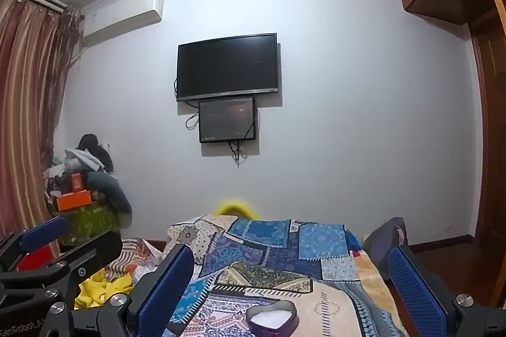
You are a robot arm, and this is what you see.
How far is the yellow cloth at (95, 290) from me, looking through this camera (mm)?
560
